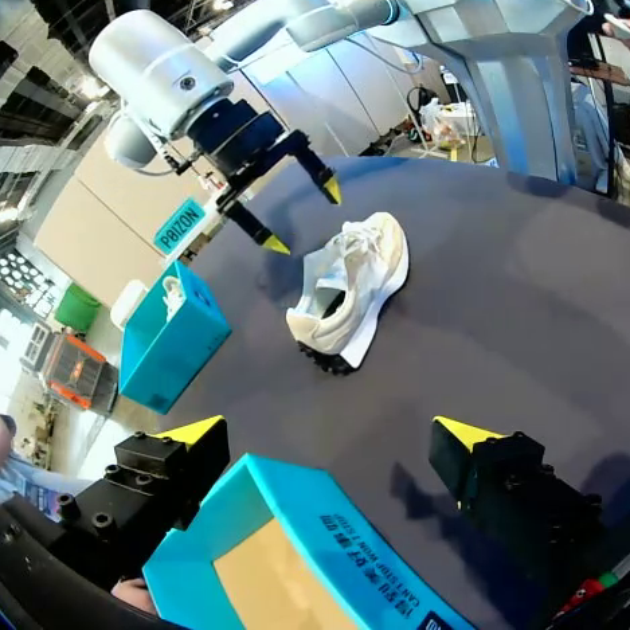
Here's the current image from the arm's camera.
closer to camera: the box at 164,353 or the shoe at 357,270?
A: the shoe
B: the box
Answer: A
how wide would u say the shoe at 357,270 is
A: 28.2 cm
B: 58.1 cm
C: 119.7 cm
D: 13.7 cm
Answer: D
